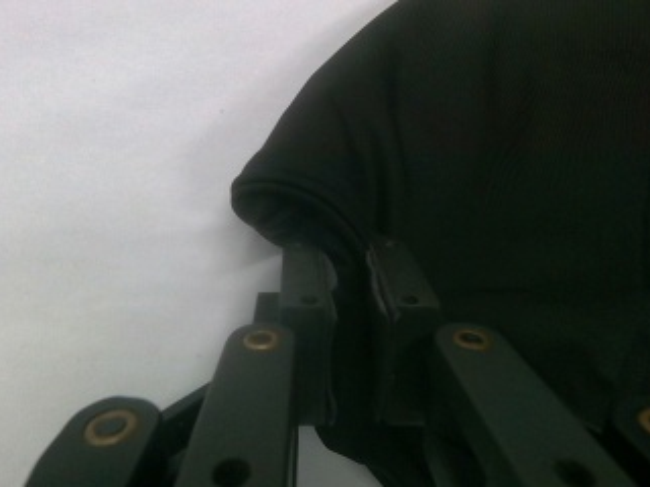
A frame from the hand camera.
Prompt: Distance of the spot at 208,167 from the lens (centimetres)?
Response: Approximately 11.1 centimetres

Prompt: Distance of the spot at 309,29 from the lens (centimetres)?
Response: Approximately 12.7 centimetres

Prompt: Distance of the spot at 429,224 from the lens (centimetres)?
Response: Approximately 10.2 centimetres

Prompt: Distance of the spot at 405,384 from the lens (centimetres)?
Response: Approximately 7.8 centimetres

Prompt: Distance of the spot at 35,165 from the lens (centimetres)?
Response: Approximately 9.9 centimetres

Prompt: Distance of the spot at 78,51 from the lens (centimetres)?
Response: Approximately 10.6 centimetres

